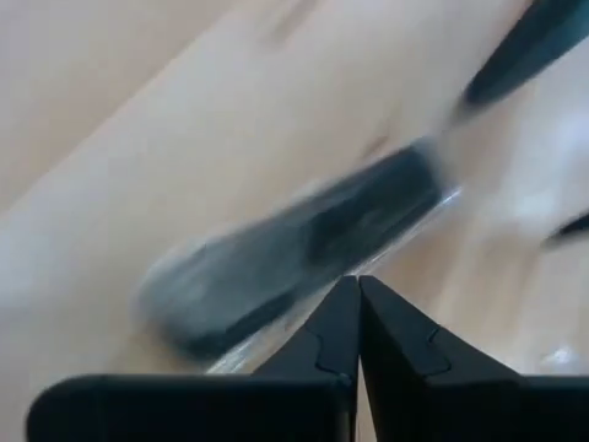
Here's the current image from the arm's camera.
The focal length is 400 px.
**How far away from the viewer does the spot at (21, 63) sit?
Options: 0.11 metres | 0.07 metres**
0.11 metres

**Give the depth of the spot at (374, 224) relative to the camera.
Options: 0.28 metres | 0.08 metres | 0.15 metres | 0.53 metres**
0.15 metres

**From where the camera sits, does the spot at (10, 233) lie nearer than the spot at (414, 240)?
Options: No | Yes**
Yes

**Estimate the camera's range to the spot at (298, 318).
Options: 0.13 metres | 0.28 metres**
0.13 metres

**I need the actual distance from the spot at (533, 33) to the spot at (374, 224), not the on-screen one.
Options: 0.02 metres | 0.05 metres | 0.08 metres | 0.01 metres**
0.08 metres

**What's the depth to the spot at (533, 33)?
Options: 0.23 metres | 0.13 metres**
0.13 metres

